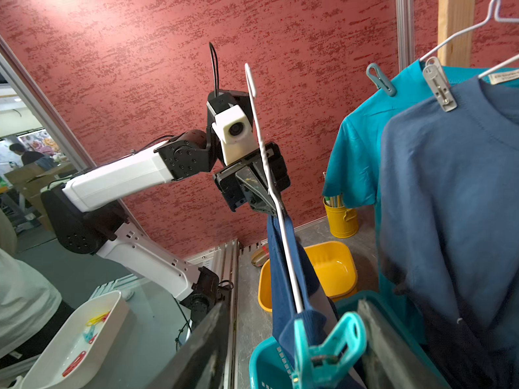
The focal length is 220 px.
Q: Do I correct left or right to get aligned with the small white tag at 498,78?
A: right
Q: Should the TCP slide left or right to align with the small grey plastic clothespin at 382,82?
A: right
Q: How far forward must the end effector still travel before its fingertips draw level with the small white tag at 498,78 in centimeters? No need to be exact. Just the number.
A: 26
